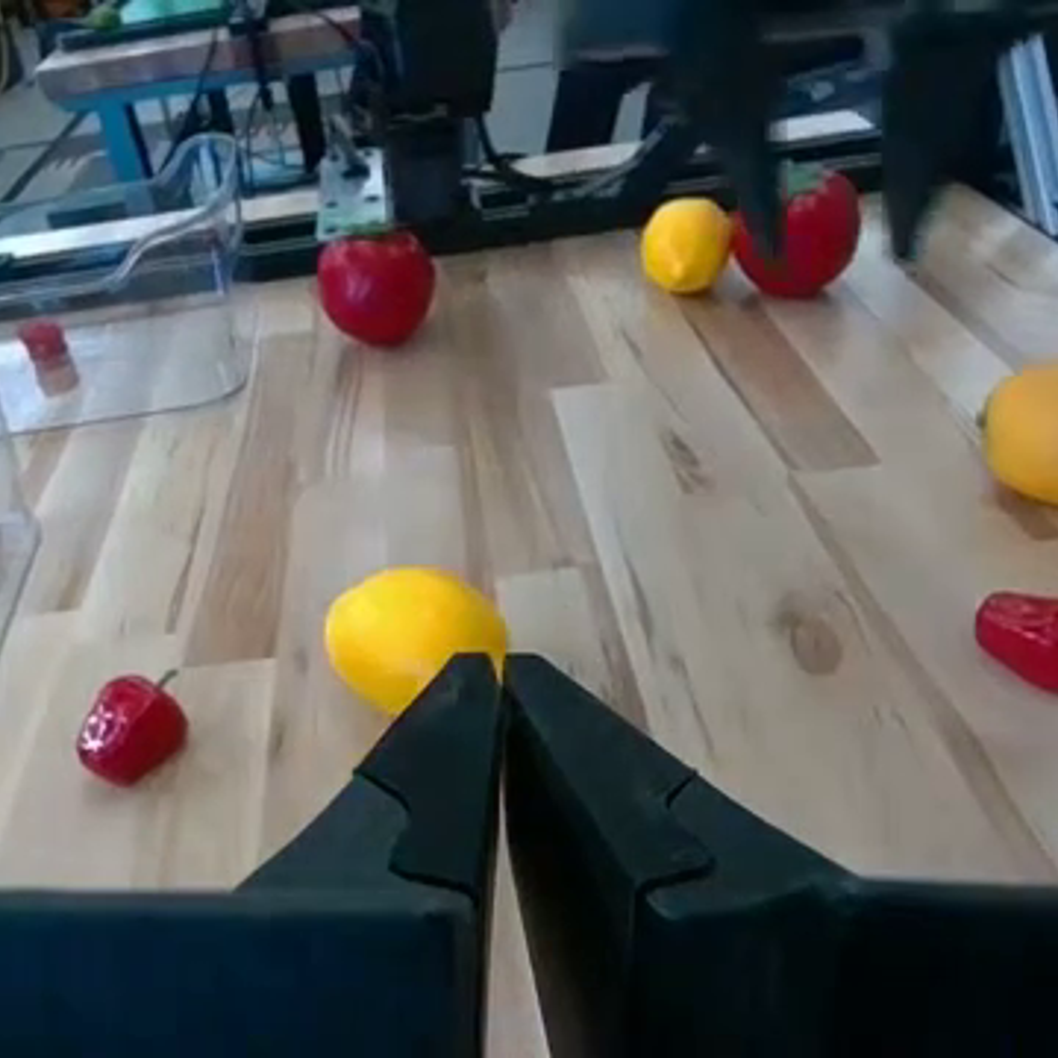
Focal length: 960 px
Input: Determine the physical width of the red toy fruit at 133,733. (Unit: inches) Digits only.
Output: 1.3
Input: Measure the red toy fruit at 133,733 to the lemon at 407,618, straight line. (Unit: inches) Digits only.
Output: 3.9
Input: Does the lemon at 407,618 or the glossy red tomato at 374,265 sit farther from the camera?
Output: glossy red tomato
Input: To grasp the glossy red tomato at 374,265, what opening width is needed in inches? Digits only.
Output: 2.6
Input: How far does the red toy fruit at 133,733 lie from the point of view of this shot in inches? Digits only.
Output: 12.6
